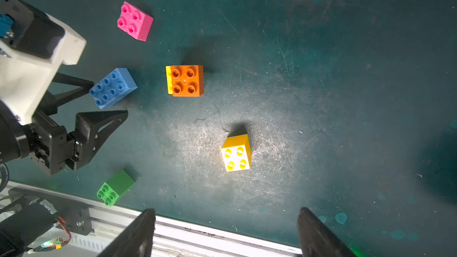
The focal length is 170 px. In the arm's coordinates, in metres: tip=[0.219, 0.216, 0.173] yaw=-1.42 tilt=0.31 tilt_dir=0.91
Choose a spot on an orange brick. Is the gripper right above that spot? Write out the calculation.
Orange brick: at (187, 75)
Spot straight below the gripper: (247, 131)
Error right in the picture ≈ -0.061 m
Error up in the picture ≈ 0.072 m
Picture right, in the arm's axes = (cos(yaw), sin(yaw)) = (cos(-1.42), sin(-1.42)) = (0.150, -0.989)
Picture up, in the arm's axes = (-sin(yaw), cos(yaw)) = (0.989, 0.150)
Move = error right * picture right + error up * picture up = -0.061 * (0.150, -0.989) + 0.072 * (0.989, 0.150) = (0.062, 0.071) m
New position = tip + move = (0.219, 0.216) + (0.062, 0.071) = (0.281, 0.287) m
Distance to move = sqrt(0.062^2 + 0.071^2) = 0.094 m
Lined up (within 0.02 m)? 0.094 >= 0.02, so no
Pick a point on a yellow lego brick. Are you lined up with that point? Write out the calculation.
Yellow lego brick: at (235, 149)
Spot straight below the gripper: (247, 131)
Error right in the picture ≈ -0.010 m
Error up in the picture ≈ -0.012 m
Picture right, in the arm's axes = (cos(yaw), sin(yaw)) = (cos(-1.42), sin(-1.42)) = (0.150, -0.989)
Picture up, in the arm's axes = (-sin(yaw), cos(yaw)) = (0.989, 0.150)
Move = error right * picture right + error up * picture up = -0.010 * (0.150, -0.989) + (-0.012) * (0.989, 0.150) = (-0.013, 0.008) m
New position = tip + move = (0.219, 0.216) + (-0.013, 0.008) = (0.206, 0.224) m
Distance to move = sqrt((-0.013)^2 + 0.008^2) = 0.015 m
Lined up (within 0.02 m)? 0.015 < 0.02, so yes
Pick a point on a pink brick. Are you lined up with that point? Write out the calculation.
Pink brick: at (134, 20)
Spot straight below the gripper: (247, 131)
Error right in the picture ≈ -0.148 m
Error up in the picture ≈ 0.136 m
Picture right, in the arm's axes = (cos(yaw), sin(yaw)) = (cos(-1.42), sin(-1.42)) = (0.150, -0.989)
Picture up, in the arm's axes = (-sin(yaw), cos(yaw)) = (0.989, 0.150)
Move = error right * picture right + error up * picture up = -0.148 * (0.150, -0.989) + 0.136 * (0.989, 0.150) = (0.112, 0.167) m
New position = tip + move = (0.219, 0.216) + (0.112, 0.167) = (0.331, 0.383) m
Distance to move = sqrt(0.112^2 + 0.167^2) = 0.201 m
Lined up (within 0.02 m)? 0.201 >= 0.02, so no
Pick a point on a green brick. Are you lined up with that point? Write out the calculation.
Green brick: at (115, 186)
Spot straight below the gripper: (247, 131)
Error right in the picture ≈ -0.212 m
Error up in the picture ≈ -0.097 m
Picture right, in the arm's axes = (cos(yaw), sin(yaw)) = (cos(-1.42), sin(-1.42)) = (0.150, -0.989)
Picture up, in the arm's axes = (-sin(yaw), cos(yaw)) = (0.989, 0.150)
Move = error right * picture right + error up * picture up = -0.212 * (0.150, -0.989) + (-0.097) * (0.989, 0.150) = (-0.128, 0.195) m
New position = tip + move = (0.219, 0.216) + (-0.128, 0.195) = (0.091, 0.411) m
Distance to move = sqrt((-0.128)^2 + 0.195^2) = 0.233 m
Lined up (within 0.02 m)? 0.233 >= 0.02, so no
